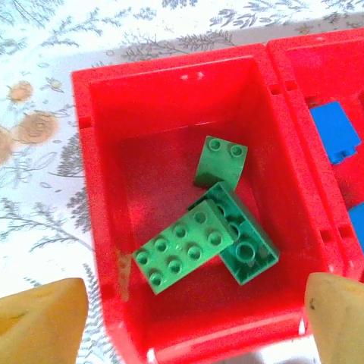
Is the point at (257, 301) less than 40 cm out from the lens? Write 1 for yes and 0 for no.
1
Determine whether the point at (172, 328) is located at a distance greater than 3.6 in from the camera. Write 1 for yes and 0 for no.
1
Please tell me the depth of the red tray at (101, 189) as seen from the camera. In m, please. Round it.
~0.15 m
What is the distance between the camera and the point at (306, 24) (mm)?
~289 mm
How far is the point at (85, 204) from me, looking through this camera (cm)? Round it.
~23 cm
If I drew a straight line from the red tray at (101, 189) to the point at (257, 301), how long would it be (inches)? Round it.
~5 in
